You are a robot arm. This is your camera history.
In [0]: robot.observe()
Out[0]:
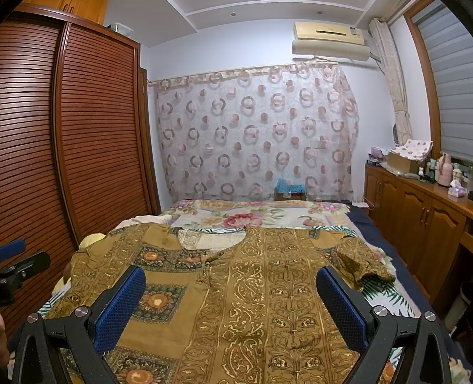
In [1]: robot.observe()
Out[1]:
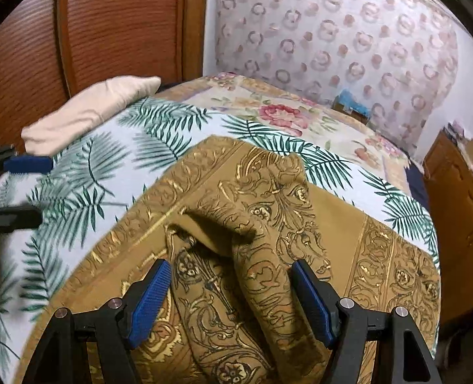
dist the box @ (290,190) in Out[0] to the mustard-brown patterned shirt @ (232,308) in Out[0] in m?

1.9m

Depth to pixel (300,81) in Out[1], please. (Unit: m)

1.6m

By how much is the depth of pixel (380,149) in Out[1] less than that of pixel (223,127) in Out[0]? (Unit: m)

1.4m

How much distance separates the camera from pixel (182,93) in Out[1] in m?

0.8m

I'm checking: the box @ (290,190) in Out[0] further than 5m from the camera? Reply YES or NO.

NO

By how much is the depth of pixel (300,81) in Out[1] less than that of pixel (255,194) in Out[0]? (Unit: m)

0.7m

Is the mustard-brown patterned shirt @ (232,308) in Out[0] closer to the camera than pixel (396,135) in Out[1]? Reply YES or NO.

YES

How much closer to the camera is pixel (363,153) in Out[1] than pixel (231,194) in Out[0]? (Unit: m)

1.6m

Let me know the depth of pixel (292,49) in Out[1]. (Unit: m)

1.4m

